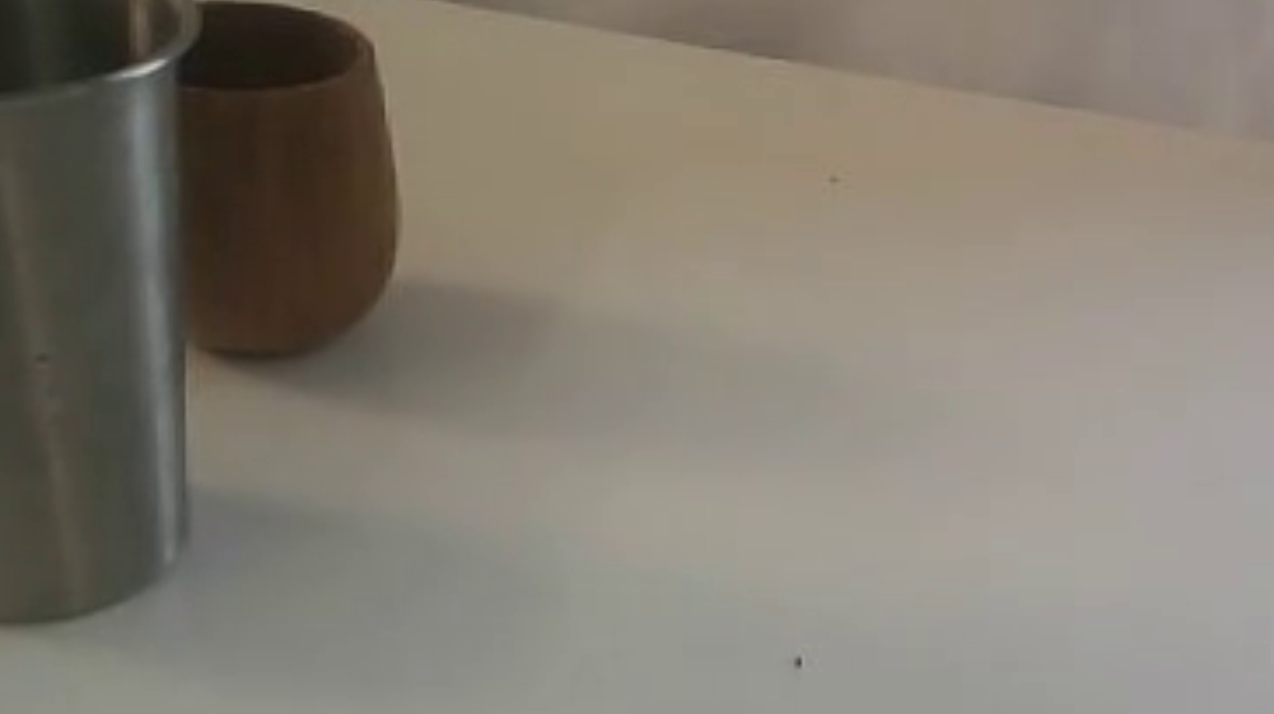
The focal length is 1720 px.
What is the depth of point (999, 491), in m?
0.452
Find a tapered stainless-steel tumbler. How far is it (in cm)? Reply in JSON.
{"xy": [15, 208], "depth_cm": 30.1}
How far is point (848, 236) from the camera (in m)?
0.569
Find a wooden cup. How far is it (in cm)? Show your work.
Pixel: (285, 138)
Edges: (283, 9), (295, 352)
Apparent size = √((295 − 283)² + (352 − 9)²) = 343 px
True size ≈ 9.0 cm
Depth = focal length × true size / apparent size = 1720 × 9.0 / 343 = 45.1 cm
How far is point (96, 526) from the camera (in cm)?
35.4
